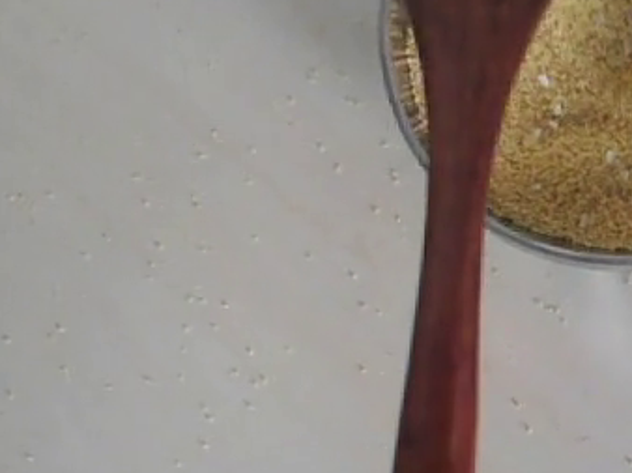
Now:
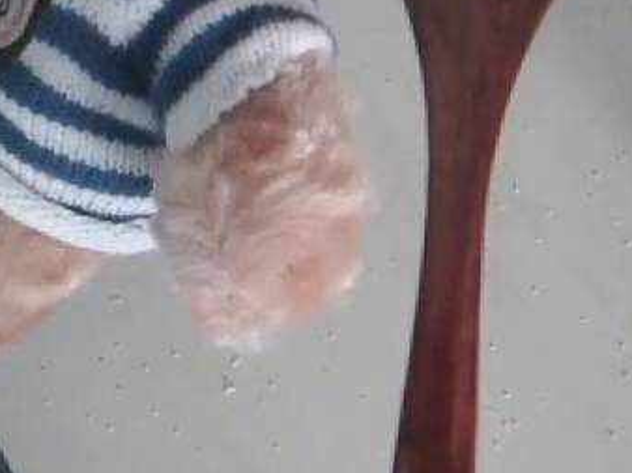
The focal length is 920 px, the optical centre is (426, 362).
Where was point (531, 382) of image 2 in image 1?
[271, 333]
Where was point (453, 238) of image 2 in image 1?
moved
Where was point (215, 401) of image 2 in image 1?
out of view
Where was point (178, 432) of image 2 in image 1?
out of view
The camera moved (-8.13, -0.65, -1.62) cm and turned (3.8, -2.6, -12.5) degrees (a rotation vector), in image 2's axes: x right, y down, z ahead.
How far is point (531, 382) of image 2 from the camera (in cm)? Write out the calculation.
Same point in image 1: (271, 333)
Lens distortion: small
Without the rotation = (271, 333) rotated by (-3.8, 2.6, 12.5) degrees = (317, 365)
Shift in x = 317 − 531 = -214 px
Pixels from centre = 317 − 426 = -109 px
Depth = (focal length × move right − pixels from centre × move ahead) ÷ shift = (920 × (-8.13) − (-109) × (-1.62)) ÷ (-214) = (-7479.6 − 176.58) ÷ (-214) = -7656.18 ÷ (-214) = 35.8 cm
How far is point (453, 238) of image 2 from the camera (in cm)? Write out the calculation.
Same point in image 1: it moved, so can't triangulate
Depth by eye ≈ 11.2 cm
